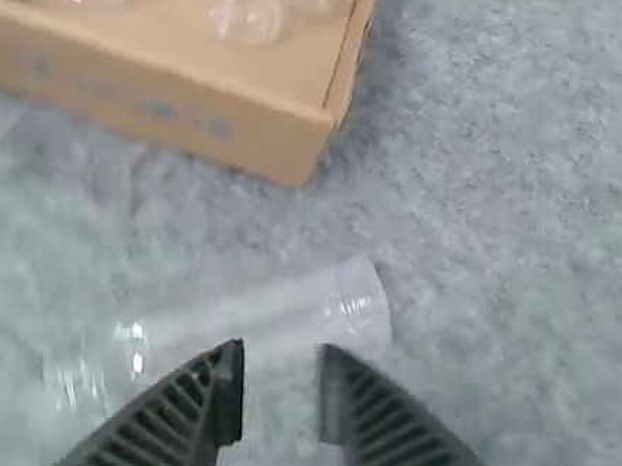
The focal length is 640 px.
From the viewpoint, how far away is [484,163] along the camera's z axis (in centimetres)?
29.7

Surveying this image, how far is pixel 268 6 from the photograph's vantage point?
0.30m

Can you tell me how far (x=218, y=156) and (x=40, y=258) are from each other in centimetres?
7.9

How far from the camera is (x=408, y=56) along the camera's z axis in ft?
1.02

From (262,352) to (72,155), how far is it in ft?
0.36

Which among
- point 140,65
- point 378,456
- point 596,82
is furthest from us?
point 596,82

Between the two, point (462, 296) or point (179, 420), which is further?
point (462, 296)

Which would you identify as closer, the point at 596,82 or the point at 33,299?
the point at 33,299

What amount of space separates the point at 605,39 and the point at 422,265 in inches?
6.91

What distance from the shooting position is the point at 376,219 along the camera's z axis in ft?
0.90

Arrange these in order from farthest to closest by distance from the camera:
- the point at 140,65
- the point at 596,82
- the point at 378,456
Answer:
the point at 596,82 → the point at 140,65 → the point at 378,456

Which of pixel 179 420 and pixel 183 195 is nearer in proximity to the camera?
pixel 179 420

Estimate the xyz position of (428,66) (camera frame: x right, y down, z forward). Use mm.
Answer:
(57, -80, 312)

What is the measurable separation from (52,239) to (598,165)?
0.25 metres

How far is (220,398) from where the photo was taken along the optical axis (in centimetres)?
11.6

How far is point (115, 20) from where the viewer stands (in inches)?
11.18

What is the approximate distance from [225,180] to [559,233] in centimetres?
15.1

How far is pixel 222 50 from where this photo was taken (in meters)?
0.29

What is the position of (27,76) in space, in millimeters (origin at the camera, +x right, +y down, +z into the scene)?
(-109, -60, 249)

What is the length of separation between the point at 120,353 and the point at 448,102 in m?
0.19

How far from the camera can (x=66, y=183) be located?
0.25m

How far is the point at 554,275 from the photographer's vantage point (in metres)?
0.28

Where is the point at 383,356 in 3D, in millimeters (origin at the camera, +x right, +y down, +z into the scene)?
(28, 48, 251)
